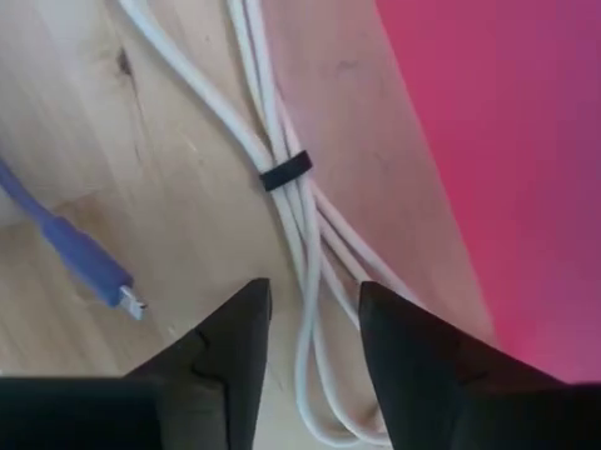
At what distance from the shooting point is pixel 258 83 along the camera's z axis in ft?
0.317

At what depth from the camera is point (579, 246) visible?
0.389 ft

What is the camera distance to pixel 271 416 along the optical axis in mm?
112

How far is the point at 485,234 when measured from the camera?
114 millimetres

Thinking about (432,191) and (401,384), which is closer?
(401,384)

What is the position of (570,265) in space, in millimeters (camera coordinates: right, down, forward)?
(76, 12, 119)

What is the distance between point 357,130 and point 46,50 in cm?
7.5

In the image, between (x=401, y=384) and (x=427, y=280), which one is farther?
(x=427, y=280)

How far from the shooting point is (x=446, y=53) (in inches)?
4.05

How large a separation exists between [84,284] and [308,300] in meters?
0.056

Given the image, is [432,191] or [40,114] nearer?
[40,114]

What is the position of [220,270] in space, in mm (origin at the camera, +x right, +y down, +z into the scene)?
(-20, 12, 103)

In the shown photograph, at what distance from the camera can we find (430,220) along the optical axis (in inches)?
4.38

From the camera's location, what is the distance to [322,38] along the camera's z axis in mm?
98

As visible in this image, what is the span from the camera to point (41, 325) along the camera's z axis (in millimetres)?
98

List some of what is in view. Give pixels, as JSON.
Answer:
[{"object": "bundled white cable", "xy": [288, 214]}]

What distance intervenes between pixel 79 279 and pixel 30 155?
31 millimetres

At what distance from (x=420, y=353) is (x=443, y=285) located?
0.049m
